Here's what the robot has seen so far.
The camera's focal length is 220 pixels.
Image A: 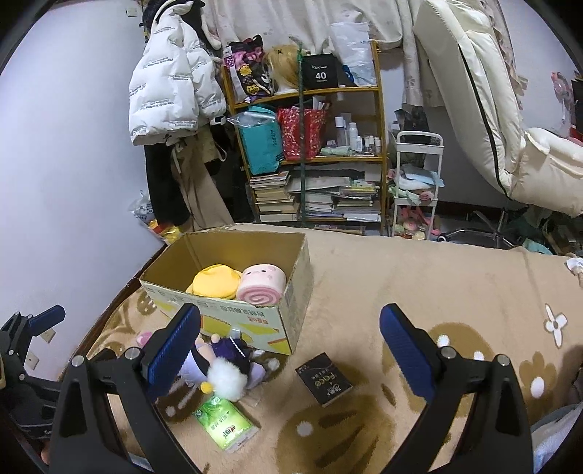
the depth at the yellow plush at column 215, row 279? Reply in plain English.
Maybe 373 mm.
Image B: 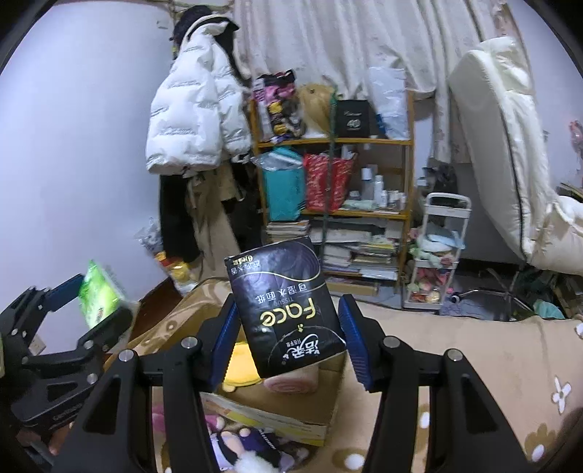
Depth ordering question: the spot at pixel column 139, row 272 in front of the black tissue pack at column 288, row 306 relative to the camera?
no
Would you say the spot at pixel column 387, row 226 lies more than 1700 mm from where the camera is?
no
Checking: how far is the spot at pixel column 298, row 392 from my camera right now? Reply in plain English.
The depth is 286 mm.
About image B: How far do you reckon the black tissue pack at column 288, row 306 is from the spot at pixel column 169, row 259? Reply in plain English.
It comes to 1111 mm.
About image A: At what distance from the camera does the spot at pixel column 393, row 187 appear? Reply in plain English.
Around 844 mm.
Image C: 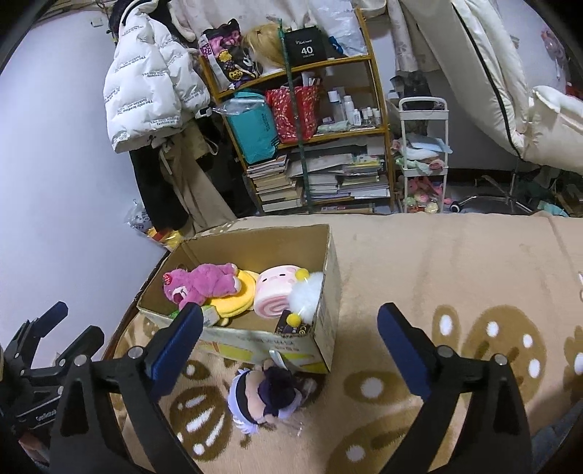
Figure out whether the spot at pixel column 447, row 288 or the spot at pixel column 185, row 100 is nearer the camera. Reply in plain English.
The spot at pixel column 447, row 288 is closer.
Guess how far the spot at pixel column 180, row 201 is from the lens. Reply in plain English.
1002 mm, roughly.
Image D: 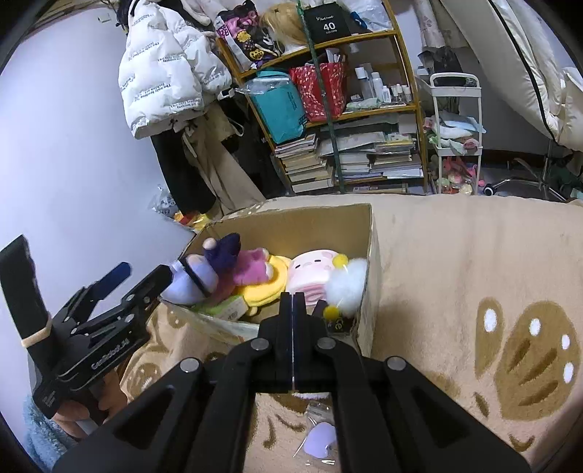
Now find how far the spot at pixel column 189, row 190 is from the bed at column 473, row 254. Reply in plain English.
I get 1050 mm.
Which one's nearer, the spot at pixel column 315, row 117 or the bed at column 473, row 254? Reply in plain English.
That would be the bed at column 473, row 254.
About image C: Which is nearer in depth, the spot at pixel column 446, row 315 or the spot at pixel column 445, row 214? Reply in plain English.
The spot at pixel column 446, row 315, by the look of it.
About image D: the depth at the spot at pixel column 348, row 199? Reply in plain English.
Roughly 439 mm from the viewpoint.
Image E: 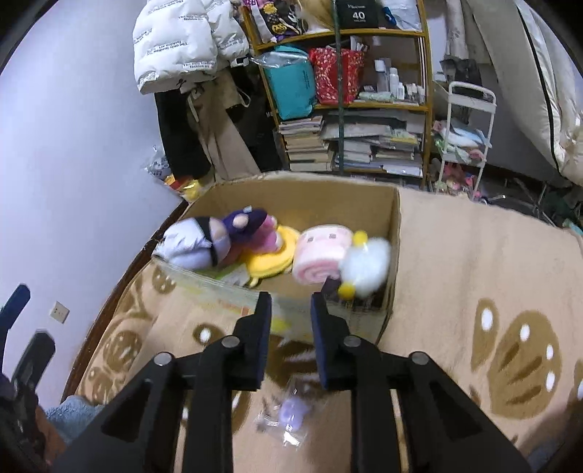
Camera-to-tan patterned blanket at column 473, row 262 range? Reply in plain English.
Roughly 242 mm from the viewpoint.
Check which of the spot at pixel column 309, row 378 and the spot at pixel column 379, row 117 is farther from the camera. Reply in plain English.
That's the spot at pixel column 379, row 117.
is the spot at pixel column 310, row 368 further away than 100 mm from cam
yes
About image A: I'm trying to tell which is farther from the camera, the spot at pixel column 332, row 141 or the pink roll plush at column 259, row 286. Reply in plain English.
The spot at pixel column 332, row 141 is deeper.
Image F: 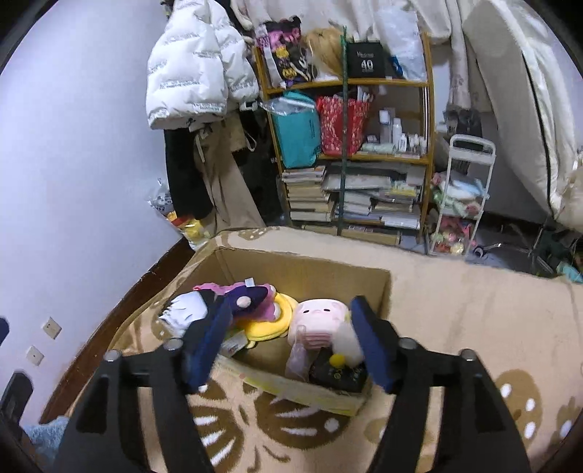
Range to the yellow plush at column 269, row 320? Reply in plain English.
268 mm, roughly.
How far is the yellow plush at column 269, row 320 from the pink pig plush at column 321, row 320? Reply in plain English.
Close to 63 mm.
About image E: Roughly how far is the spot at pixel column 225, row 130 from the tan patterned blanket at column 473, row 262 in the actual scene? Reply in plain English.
I get 1018 mm.
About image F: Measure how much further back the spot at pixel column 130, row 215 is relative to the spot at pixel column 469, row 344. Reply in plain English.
The spot at pixel column 130, row 215 is 700 mm farther back.
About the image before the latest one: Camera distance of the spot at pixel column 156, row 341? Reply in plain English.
It's 276 mm away.
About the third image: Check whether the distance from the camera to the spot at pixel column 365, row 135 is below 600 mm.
no
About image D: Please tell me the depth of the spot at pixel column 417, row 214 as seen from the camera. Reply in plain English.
The spot at pixel column 417, row 214 sits about 329 mm away.
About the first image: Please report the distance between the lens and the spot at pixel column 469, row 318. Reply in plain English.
Its depth is about 266 mm.
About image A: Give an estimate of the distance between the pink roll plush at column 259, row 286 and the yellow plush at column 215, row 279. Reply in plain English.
Around 90 mm, point to point.
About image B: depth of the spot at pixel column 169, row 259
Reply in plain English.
It's about 1026 mm away.
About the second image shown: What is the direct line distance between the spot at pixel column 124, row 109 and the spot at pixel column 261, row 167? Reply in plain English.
Around 857 mm, point to point.
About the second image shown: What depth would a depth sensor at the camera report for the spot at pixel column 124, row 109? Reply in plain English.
Its depth is about 784 mm.
